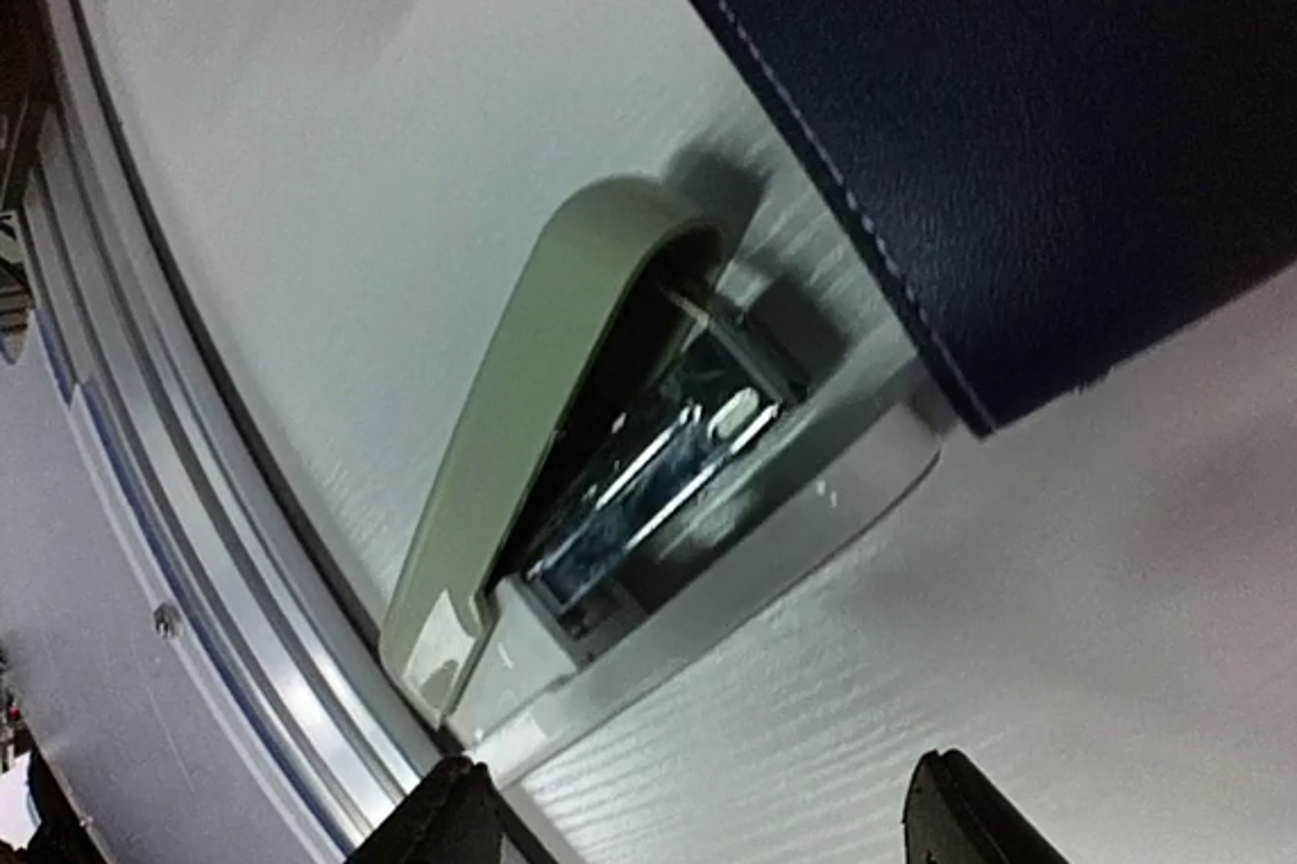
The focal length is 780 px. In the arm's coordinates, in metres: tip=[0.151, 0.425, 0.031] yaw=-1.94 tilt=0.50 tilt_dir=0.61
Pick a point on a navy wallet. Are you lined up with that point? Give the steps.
Navy wallet: at (1089, 103)
Where the gripper would land: (810, 664)
Offset right in the picture ~ 0.037 m
Offset up in the picture ~ 0.085 m
Picture right, in the arm's axes = (cos(yaw), sin(yaw)) = (cos(-1.94), sin(-1.94)) = (-0.361, -0.933)
Picture up, in the arm's axes = (-sin(yaw), cos(yaw)) = (0.933, -0.361)
Move = offset right * picture right + offset up * picture up = 0.037 * (-0.361, -0.933) + 0.085 * (0.933, -0.361) = (0.066, -0.065) m
Goal = tip + move = (0.151, 0.425) + (0.066, -0.065) = (0.217, 0.360) m
Length of the move = sqrt(0.066**2 + (-0.065)**2) = 0.093 m
Lined up (within 0.02 m)? 0.093 >= 0.02, so no
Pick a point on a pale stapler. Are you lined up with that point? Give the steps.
Pale stapler: at (613, 466)
Where the gripper would land: (810, 664)
Offset right in the picture ~ -0.024 m
Offset up in the picture ~ 0.039 m
Picture right, in the arm's axes = (cos(yaw), sin(yaw)) = (cos(-1.94), sin(-1.94)) = (-0.361, -0.933)
Picture up, in the arm's axes = (-sin(yaw), cos(yaw)) = (0.933, -0.361)
Move = offset right * picture right + offset up * picture up = -0.024 * (-0.361, -0.933) + 0.039 * (0.933, -0.361) = (0.045, 0.008) m
Goal = tip + move = (0.151, 0.425) + (0.045, 0.008) = (0.196, 0.433) m
Length of the move = sqrt(0.045**2 + 0.008**2) = 0.046 m
Lined up (within 0.02 m)? 0.046 >= 0.02, so no
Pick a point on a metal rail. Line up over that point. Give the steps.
Metal rail: at (205, 534)
Where the gripper would land: (810, 664)
Offset right in the picture ~ -0.167 m
Offset up in the picture ~ -0.003 m
Picture right, in the arm's axes = (cos(yaw), sin(yaw)) = (cos(-1.94), sin(-1.94)) = (-0.361, -0.933)
Picture up, in the arm's axes = (-sin(yaw), cos(yaw)) = (0.933, -0.361)
Move = offset right * picture right + offset up * picture up = -0.167 * (-0.361, -0.933) + (-0.003) * (0.933, -0.361) = (0.057, 0.157) m
Goal = tip + move = (0.151, 0.425) + (0.057, 0.157) = (0.208, 0.582) m
Length of the move = sqrt(0.057**2 + 0.157**2) = 0.167 m
Already lined up (within 0.02 m)? 0.167 >= 0.02, so no
